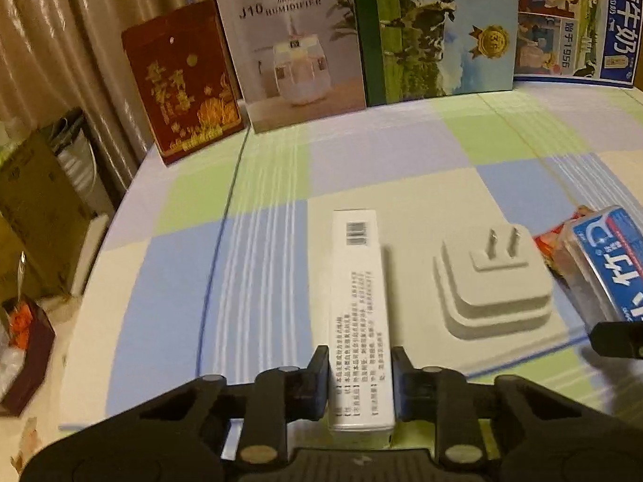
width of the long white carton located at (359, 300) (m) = 0.024
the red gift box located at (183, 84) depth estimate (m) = 0.300
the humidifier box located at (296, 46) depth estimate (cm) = 30.0
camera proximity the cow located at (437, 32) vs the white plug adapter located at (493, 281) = white plug adapter
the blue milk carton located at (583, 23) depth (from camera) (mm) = 335
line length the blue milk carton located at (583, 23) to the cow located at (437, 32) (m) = 0.254
